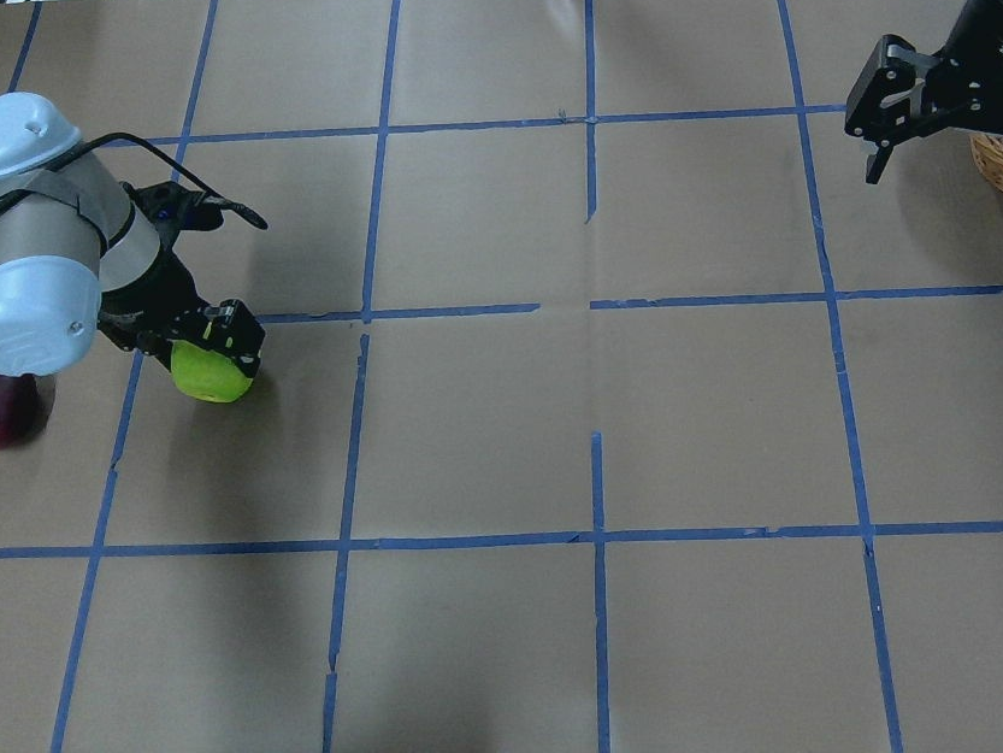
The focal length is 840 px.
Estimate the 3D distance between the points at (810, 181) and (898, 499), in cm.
35.7
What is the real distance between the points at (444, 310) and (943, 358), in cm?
51.1
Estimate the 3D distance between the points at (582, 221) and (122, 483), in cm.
53.8
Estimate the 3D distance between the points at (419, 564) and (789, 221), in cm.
51.8
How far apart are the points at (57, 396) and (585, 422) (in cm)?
54.9
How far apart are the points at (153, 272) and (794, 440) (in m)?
0.590
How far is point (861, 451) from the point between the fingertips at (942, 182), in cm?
33.4
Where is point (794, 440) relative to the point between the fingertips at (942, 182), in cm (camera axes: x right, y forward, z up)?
-3.0, 26.1, -20.7
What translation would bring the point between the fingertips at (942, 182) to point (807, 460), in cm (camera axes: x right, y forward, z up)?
-2.1, 24.8, -22.5
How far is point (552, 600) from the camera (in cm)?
76.6
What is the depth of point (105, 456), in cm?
84.3
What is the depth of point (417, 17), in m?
1.060
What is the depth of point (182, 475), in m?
0.830
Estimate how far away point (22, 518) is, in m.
0.826
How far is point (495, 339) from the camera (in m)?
0.872
